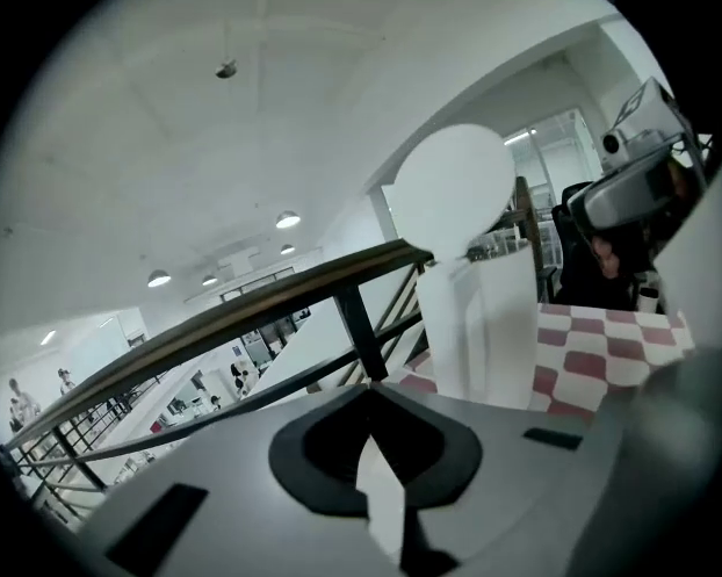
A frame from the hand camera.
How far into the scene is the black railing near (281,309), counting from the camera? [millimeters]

approximately 346 mm

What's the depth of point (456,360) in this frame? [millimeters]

approximately 122 mm

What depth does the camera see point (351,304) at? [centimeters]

approximately 42.0 cm

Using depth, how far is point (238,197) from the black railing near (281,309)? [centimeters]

approximately 414.1 cm

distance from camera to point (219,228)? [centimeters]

approximately 358.7 cm

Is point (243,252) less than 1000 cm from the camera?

yes

